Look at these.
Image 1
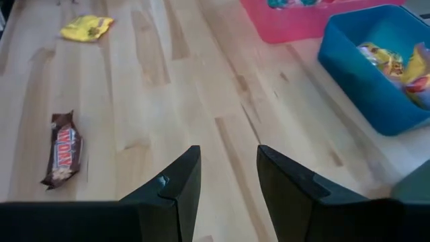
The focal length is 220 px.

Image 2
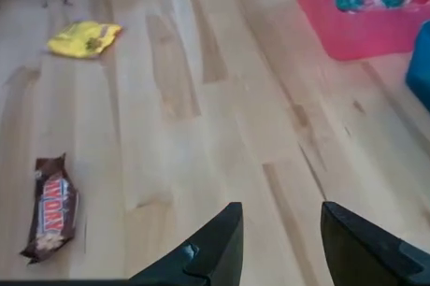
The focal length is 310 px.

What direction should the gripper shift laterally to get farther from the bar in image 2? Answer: right
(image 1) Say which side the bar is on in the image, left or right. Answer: left
